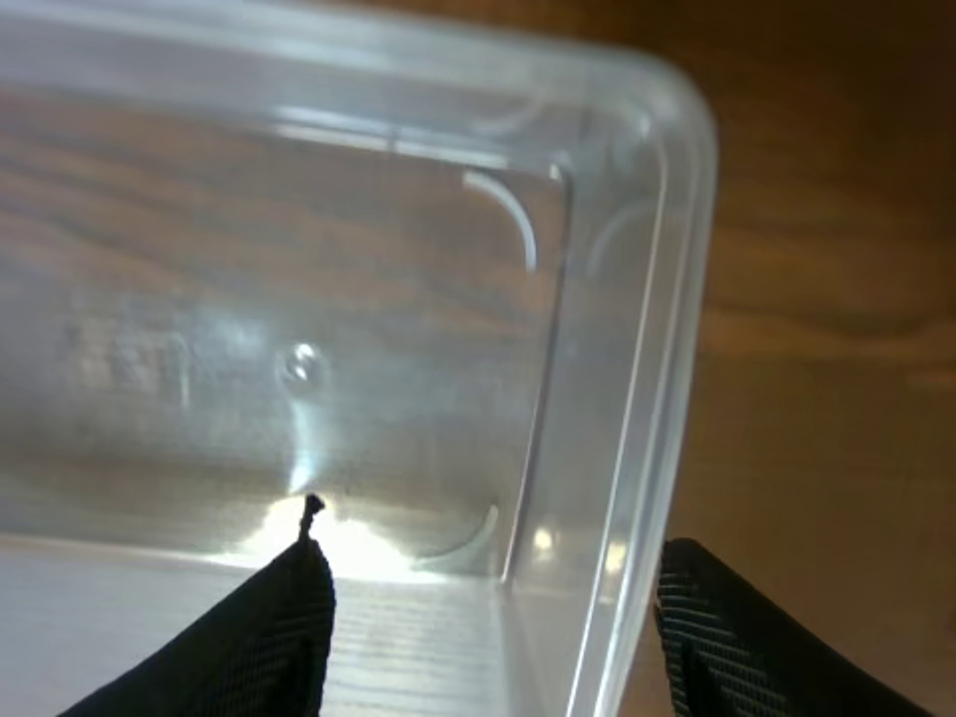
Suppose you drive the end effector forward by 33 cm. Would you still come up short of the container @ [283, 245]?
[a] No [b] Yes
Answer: [a] No
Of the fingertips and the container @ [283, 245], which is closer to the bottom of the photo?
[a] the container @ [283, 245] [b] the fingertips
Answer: [b] the fingertips
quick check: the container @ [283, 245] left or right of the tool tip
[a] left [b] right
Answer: [a] left
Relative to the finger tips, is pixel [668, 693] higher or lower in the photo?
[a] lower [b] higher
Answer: [a] lower
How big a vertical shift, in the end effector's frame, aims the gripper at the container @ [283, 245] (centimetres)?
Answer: up 1.3 cm
